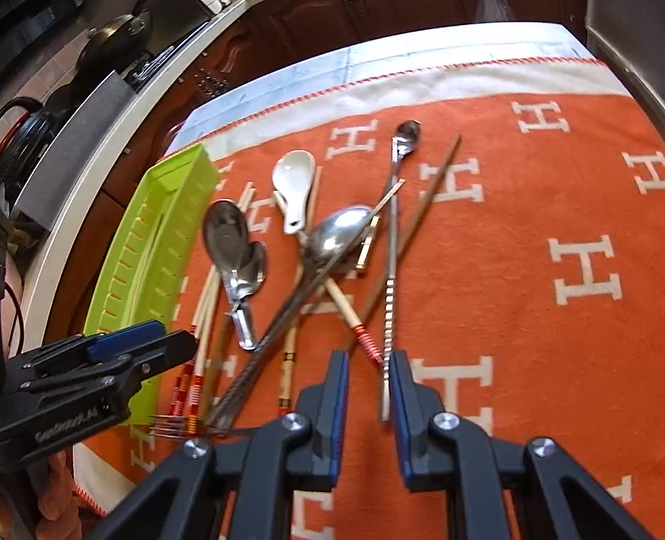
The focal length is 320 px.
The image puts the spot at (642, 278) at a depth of 128 mm.
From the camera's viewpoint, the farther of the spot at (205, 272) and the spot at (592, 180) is the spot at (205, 272).
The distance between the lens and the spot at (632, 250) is 138 mm.
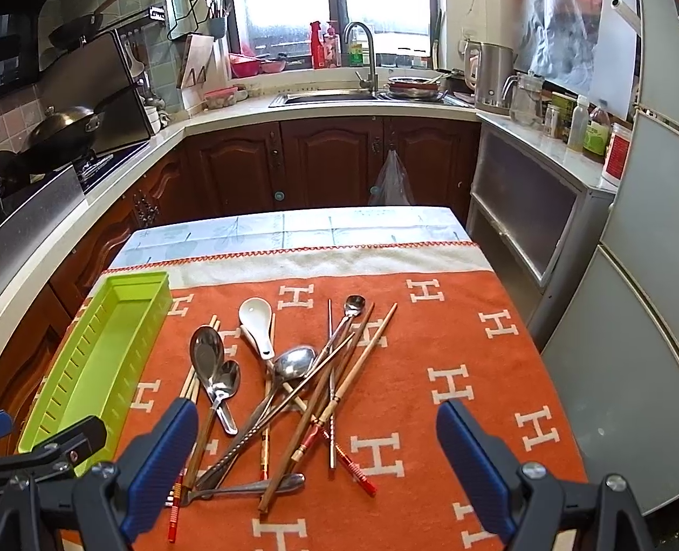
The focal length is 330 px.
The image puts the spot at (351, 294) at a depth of 434 mm.
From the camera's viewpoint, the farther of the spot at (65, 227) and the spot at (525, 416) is the spot at (65, 227).
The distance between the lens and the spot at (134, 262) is 524 mm.
